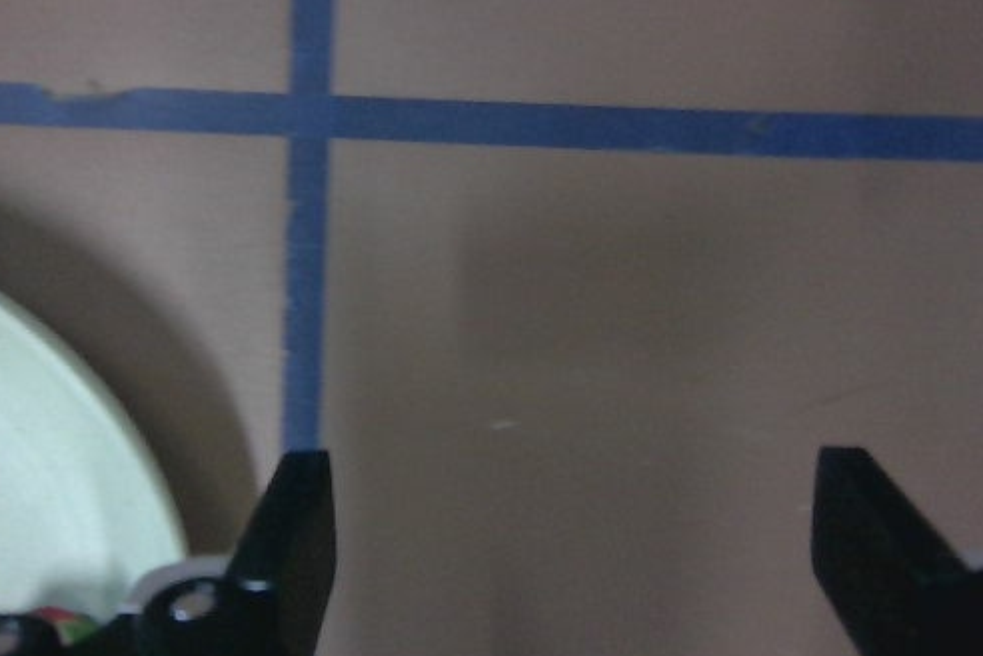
The side of the gripper that the plate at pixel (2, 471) is on is the left.
The forward distance from the fingertips along the approach axis to the plate is 2.5in.
